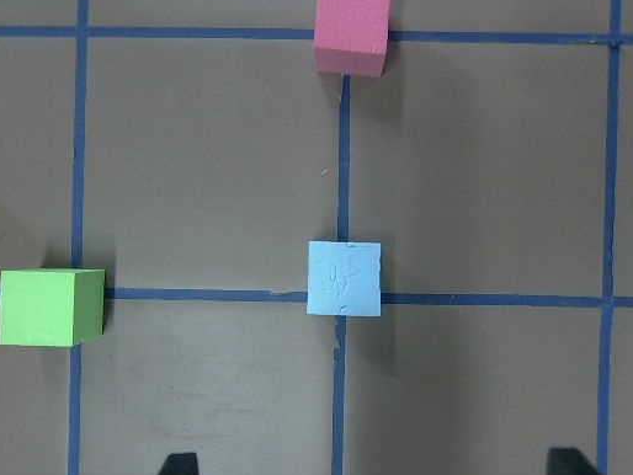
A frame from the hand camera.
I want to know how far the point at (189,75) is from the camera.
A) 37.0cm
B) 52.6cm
B)
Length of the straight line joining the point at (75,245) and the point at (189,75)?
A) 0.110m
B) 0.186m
B)
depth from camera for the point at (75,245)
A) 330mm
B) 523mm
B)
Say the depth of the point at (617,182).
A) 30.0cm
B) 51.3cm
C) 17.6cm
B)
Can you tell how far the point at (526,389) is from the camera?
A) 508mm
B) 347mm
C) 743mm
A)
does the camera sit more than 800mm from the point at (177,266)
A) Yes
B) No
B)
